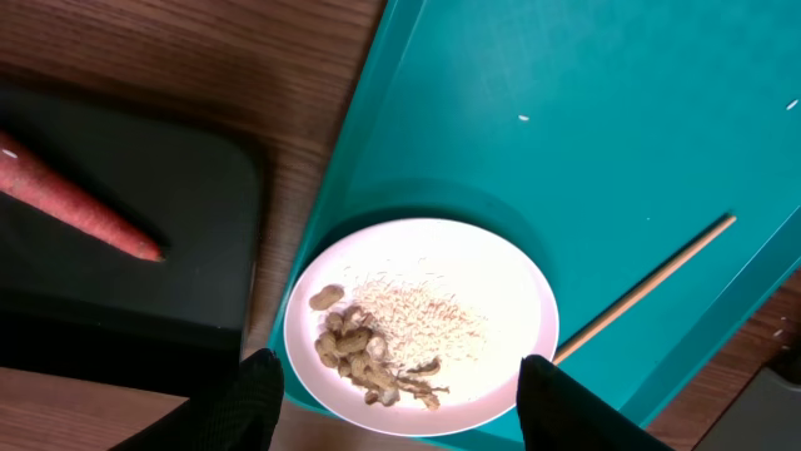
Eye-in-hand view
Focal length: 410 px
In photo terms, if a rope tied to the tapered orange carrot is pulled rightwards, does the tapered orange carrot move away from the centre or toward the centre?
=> toward the centre
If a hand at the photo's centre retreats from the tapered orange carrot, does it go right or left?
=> right
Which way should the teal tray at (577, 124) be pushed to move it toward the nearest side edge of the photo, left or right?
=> right
